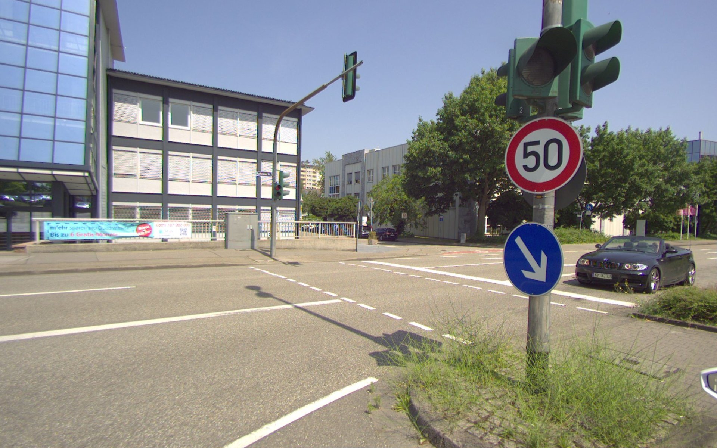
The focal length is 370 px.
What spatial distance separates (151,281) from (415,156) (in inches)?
1083

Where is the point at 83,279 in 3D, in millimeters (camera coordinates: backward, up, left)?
(-8836, -1220, 6672)

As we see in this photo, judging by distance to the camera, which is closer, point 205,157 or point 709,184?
point 205,157

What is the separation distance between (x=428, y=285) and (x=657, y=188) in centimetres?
4069

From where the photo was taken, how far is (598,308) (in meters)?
6.71

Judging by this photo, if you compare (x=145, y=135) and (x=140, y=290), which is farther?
(x=145, y=135)

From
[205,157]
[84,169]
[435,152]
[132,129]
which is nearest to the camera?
[84,169]

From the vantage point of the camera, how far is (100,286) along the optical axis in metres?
8.04

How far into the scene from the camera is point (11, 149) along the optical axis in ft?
76.1

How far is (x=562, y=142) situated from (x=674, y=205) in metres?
58.6

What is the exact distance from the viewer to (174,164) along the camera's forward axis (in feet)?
85.2

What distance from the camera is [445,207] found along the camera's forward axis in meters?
48.0

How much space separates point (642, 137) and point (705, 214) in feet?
71.4

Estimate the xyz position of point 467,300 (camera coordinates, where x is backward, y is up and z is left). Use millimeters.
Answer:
(-7358, -1415, -2134)

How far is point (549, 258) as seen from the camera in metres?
2.86

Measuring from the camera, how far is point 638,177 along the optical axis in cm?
3634

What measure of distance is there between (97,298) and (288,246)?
11686 mm

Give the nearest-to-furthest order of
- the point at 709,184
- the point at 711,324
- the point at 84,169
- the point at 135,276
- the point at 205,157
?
the point at 711,324 < the point at 135,276 < the point at 84,169 < the point at 205,157 < the point at 709,184

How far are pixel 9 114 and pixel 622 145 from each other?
50.0 metres

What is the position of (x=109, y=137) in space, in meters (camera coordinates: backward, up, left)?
(-23.93, 5.57, 16.38)

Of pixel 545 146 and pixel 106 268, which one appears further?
pixel 106 268

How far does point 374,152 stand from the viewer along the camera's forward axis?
62.6 metres

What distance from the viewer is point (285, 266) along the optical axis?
12152mm
